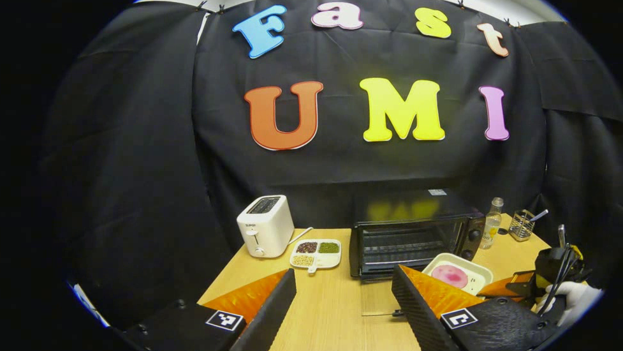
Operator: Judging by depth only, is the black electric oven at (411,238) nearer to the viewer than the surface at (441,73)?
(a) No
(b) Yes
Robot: b
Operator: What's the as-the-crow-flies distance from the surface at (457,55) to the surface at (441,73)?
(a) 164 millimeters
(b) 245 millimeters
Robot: a
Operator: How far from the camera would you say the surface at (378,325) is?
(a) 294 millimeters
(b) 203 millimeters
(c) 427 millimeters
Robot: a
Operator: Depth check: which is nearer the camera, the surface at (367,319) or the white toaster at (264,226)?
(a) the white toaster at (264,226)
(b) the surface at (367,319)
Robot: b
